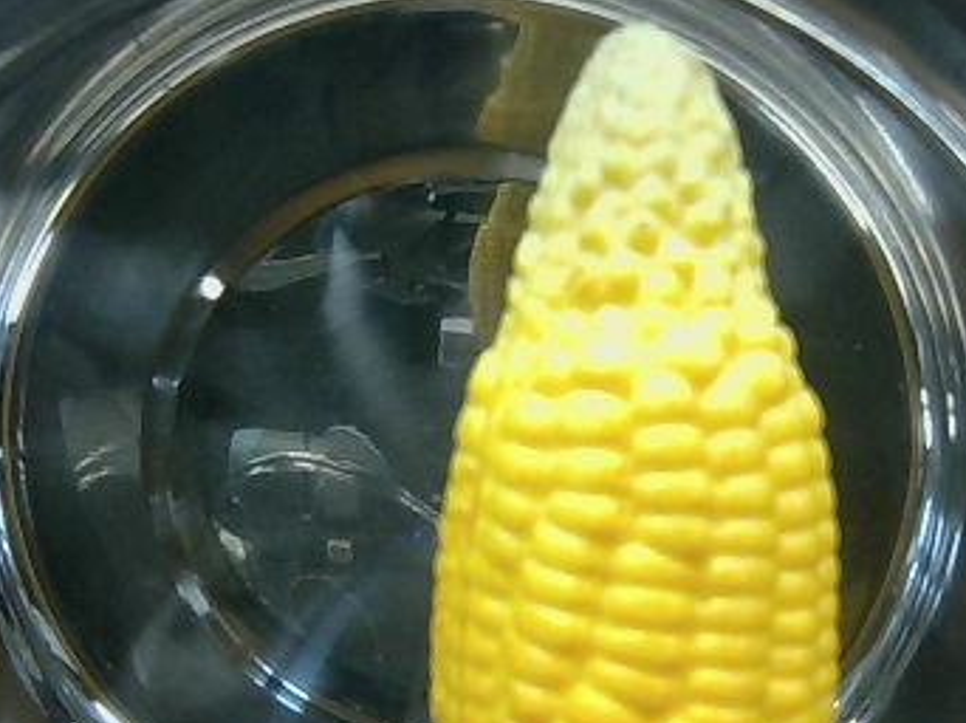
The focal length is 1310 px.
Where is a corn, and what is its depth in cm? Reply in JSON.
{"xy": [636, 580], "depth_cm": 12.4}
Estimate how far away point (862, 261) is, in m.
0.248
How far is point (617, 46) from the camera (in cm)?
12.9
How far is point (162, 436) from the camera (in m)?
0.280
